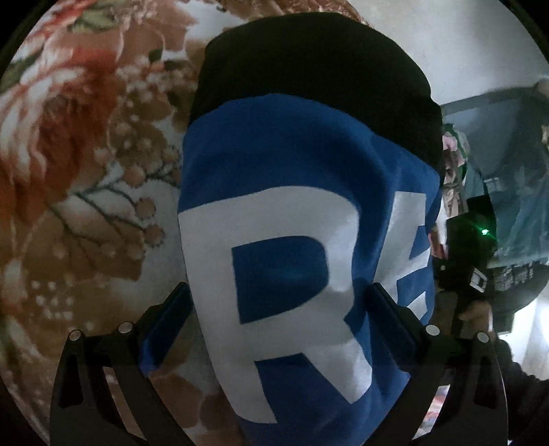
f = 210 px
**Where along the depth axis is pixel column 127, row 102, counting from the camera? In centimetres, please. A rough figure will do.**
9 cm

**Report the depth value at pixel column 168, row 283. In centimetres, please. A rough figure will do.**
10 cm

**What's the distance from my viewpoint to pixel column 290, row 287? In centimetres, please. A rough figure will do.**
8 cm

